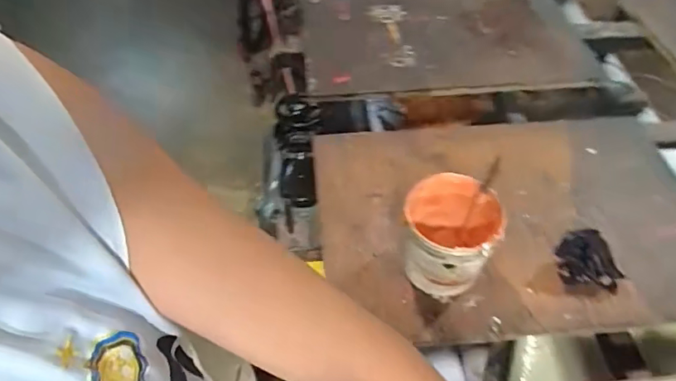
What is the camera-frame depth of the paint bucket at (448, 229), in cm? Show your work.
Opposite edges: (446, 172), (446, 299)
Physical size parallel to the image plane ≈ 17.3 cm
Apparent size = 299 - 172 = 127 px
Focal length ≈ 500 px
Distance from the camera = focal length × physical size / apparent size = 500 × 17.3 / 127 = 68.1 cm
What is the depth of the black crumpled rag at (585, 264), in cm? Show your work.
Opposite edges: (558, 274), (624, 274)
Physical size parallel to the image plane ≈ 9.2 cm
Apparent size = 624 - 558 = 66 px
Distance from the camera = focal length × physical size / apparent size = 500 × 9.2 / 66 = 69.7 cm
